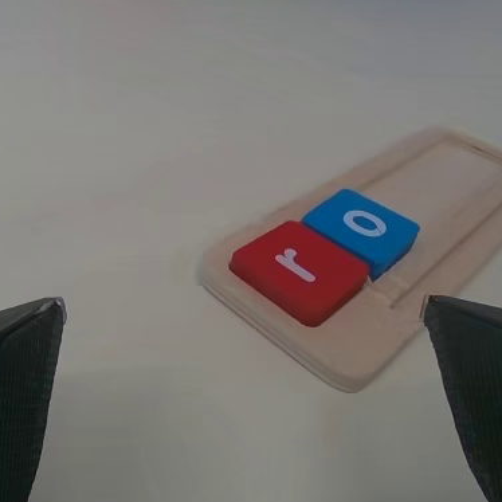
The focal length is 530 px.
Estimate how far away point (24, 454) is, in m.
0.08
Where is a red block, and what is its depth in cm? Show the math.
Location: (297, 267)
Edges: (259, 238), (345, 302)
Size in pixels = sqrt((345 - 259)^2 + (302 - 238)^2) = 107 px
Physical size: about 3.4 cm
Distance = focal length * physical size / size in pixels = 530 * 3.4 / 107 = 16.8 cm
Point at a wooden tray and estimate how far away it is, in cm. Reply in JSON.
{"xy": [469, 191], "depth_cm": 22.4}
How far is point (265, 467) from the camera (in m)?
0.12
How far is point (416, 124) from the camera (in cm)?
27.1
